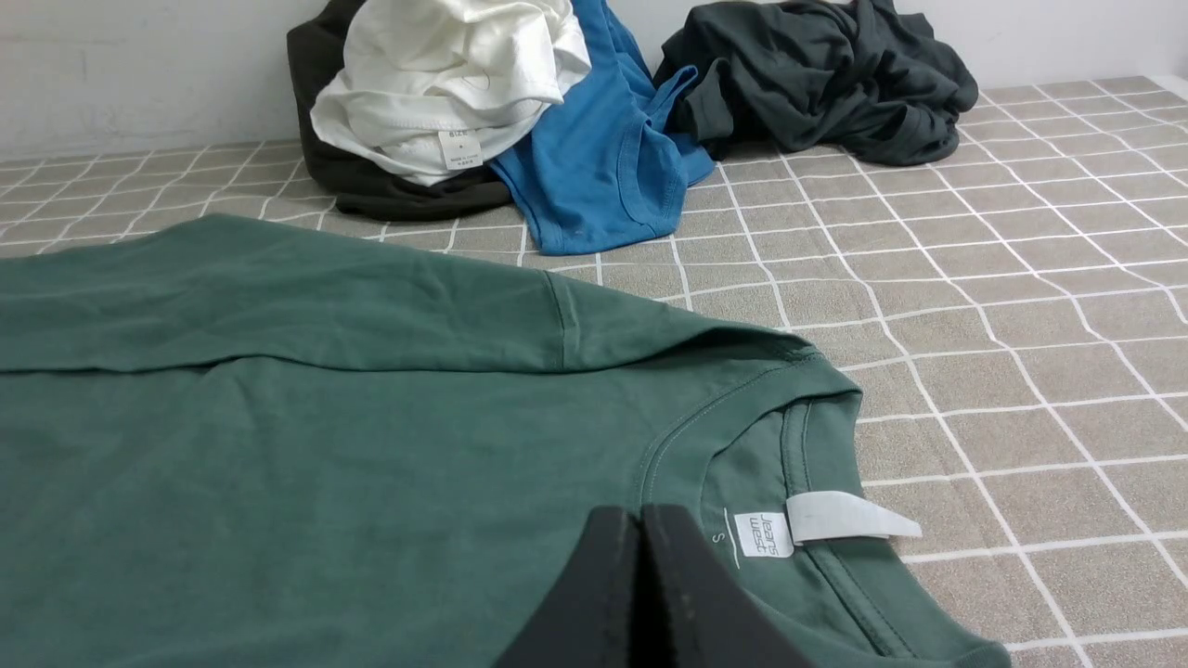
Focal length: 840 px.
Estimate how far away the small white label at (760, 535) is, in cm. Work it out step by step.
Actual size ~ 1.9 cm
Opposite edges: (739, 537), (789, 533)
Size in pixels = sqrt((789 - 739)**2 + (537 - 533)**2) = 50 px
Distance = focal length * actual size / size in pixels = 840 * 1.9 / 50 = 31.9 cm
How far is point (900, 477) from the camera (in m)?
0.343
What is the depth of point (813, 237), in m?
0.520
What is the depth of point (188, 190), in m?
0.656
